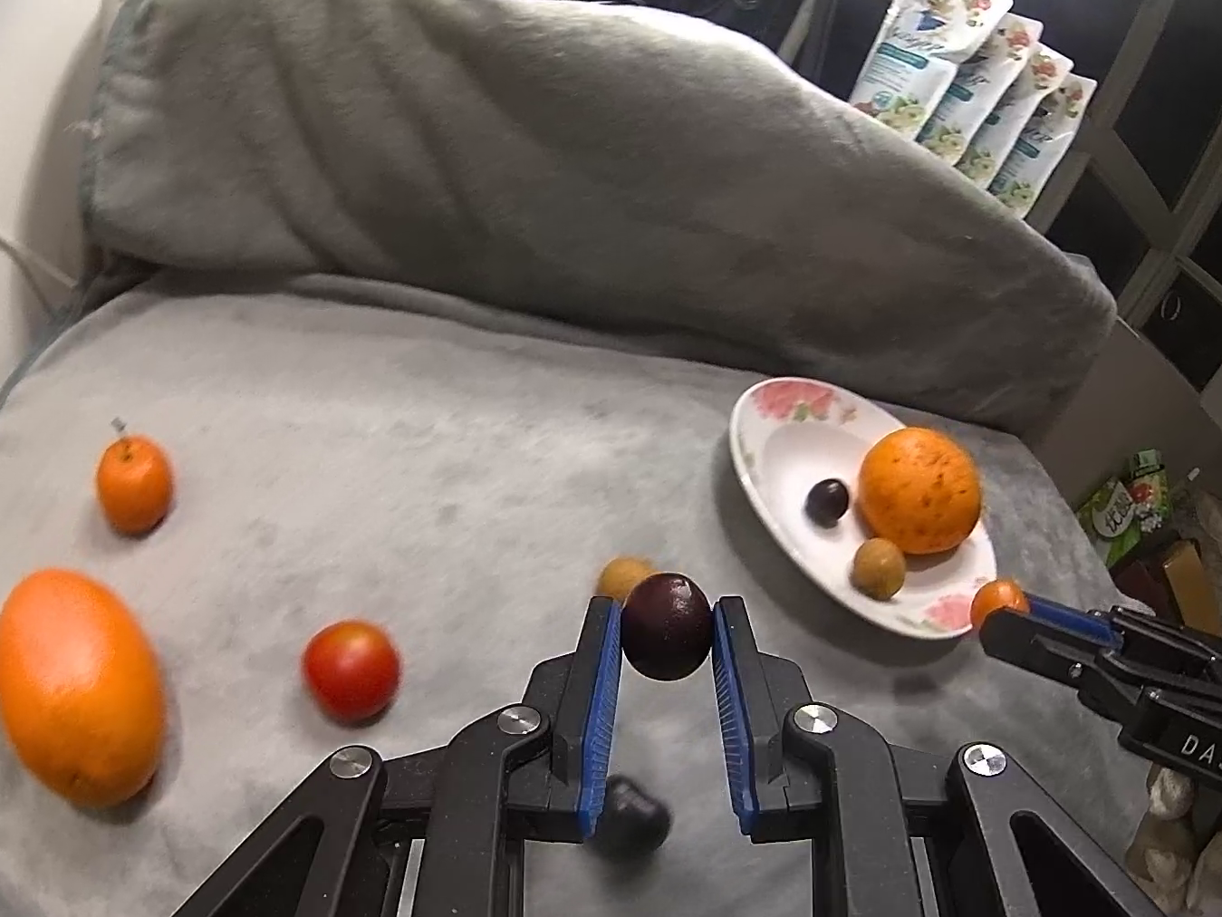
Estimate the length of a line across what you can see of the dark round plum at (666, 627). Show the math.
True span ~ 2.5 cm
Edge pixels: (666, 573), (666, 680)
Span in pixels = 680 - 573 = 107 px
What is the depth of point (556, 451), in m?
0.26
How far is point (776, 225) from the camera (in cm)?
29.7
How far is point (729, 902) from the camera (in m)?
0.14
